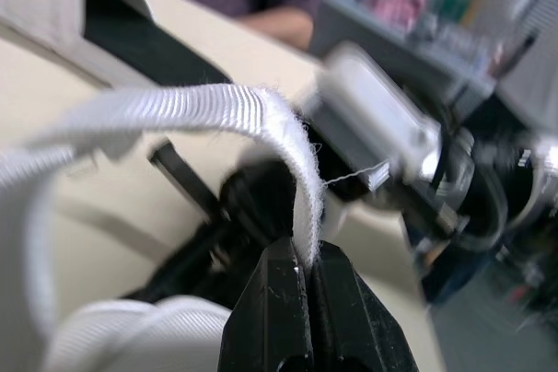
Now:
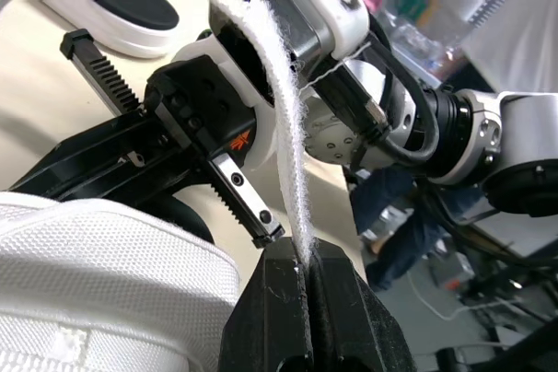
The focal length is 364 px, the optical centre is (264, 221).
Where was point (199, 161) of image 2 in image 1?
hidden
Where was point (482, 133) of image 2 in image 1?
[543, 189]
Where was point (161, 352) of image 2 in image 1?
out of view
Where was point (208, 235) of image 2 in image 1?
hidden
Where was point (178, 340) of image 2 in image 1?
out of view
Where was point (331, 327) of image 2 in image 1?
on the gripper
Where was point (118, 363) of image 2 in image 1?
out of view
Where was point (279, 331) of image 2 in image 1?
on the gripper
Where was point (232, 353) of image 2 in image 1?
on the gripper
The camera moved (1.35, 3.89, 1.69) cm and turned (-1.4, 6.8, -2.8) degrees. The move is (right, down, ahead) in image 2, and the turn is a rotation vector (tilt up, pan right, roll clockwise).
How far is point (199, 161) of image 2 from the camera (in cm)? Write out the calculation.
Same point in image 1: hidden, so can't triangulate
Depth ~ 14.6 cm
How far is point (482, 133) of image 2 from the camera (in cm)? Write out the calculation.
Same point in image 1: (543, 189)
Lens distortion: small
With the camera's turn undone = (543, 189) rotated by (1.4, -6.8, 2.8) degrees = (482, 194)
Shift in y = 194 - 133 = 61 px
Pixels from centre = 194 - 221 = -27 px
Depth = (focal length * move down - pixels from centre * move ahead) / shift = (364 * 3.89 - (-27) * 1.69) / 61 = (1415.96 - (-45.63)) / 61 = 1461.59 / 61 = 24.0 cm
